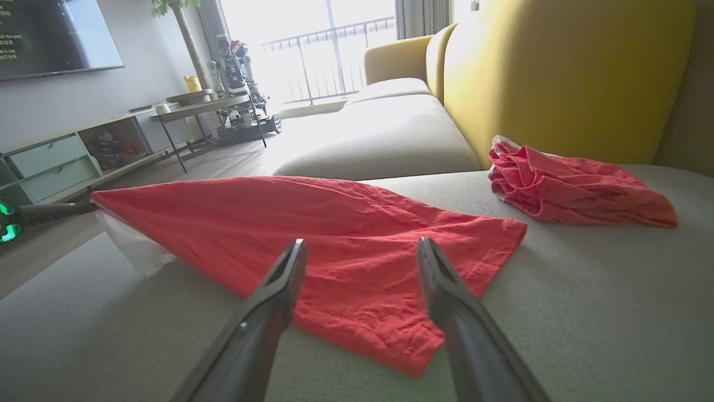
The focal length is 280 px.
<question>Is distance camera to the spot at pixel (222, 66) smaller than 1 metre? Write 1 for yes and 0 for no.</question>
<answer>0</answer>
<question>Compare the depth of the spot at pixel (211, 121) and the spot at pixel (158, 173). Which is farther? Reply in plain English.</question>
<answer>The spot at pixel (211, 121) is the farther one.</answer>
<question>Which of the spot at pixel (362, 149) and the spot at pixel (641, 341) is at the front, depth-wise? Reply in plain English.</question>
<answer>Looks like the spot at pixel (641, 341).</answer>
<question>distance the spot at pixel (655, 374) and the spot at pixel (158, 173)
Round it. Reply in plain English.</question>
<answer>roughly 3.0 metres</answer>
